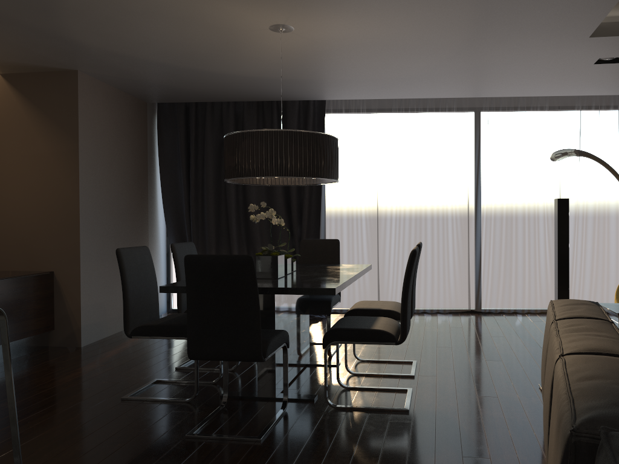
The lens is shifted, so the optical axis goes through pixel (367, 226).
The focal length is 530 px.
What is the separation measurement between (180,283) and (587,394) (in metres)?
2.48

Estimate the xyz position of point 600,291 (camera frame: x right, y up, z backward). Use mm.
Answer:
(2782, -776, -6363)

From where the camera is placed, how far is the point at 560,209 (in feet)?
11.2

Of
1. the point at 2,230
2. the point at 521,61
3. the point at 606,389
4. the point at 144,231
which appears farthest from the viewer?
the point at 144,231

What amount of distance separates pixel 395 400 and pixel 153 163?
4388 mm

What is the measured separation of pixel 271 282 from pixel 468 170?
3.80 m

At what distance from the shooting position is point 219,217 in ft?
20.8

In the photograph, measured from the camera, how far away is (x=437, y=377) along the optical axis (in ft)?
12.6

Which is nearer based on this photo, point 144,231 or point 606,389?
point 606,389

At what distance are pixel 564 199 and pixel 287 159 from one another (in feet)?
5.88

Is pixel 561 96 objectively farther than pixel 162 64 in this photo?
Yes

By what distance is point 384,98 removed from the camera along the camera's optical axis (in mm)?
5972

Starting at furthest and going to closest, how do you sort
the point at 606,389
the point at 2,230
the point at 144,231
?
the point at 144,231 → the point at 2,230 → the point at 606,389

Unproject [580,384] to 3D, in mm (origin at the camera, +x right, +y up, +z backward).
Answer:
(599, -445, -1499)

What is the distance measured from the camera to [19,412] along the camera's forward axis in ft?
10.4

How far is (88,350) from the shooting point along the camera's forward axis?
4704 millimetres

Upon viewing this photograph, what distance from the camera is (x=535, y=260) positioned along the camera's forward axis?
6381 millimetres

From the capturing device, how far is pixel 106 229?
5232mm

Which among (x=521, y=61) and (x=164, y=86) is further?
(x=164, y=86)

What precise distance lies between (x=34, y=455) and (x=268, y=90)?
3.95 meters

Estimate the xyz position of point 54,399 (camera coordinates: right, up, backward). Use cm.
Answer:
(-201, -110, -341)

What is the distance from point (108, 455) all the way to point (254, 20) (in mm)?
2768

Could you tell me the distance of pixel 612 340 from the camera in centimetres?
203
